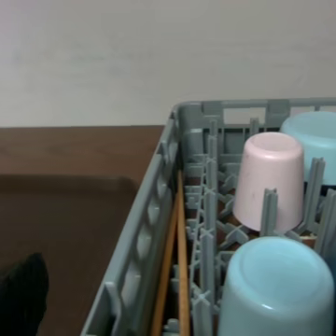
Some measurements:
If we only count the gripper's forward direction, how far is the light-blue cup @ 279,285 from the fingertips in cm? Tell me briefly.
Close to 4.6 centimetres.

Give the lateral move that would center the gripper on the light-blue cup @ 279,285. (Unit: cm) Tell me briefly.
Probably 4.8 centimetres to the right.

